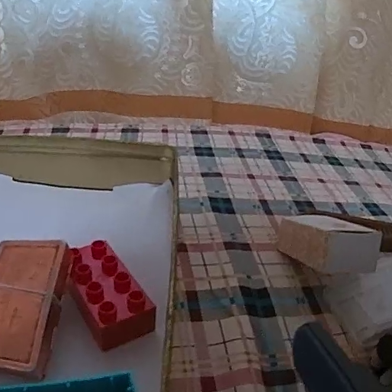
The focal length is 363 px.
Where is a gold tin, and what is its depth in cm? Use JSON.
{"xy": [58, 143], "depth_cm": 29.1}
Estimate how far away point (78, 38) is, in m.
0.406
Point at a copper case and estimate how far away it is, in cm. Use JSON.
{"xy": [25, 306], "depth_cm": 16.5}
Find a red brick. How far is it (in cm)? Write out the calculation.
Position in the image: (114, 300)
Edges: (78, 305), (134, 278)
Size in the image = sqrt((134 - 78)**2 + (305 - 278)**2) = 62 px
True size ~ 3.3 cm
Distance = focal length * true size / size in the image = 363 * 3.3 / 62 = 19.3 cm
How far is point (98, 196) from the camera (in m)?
0.295
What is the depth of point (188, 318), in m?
0.205
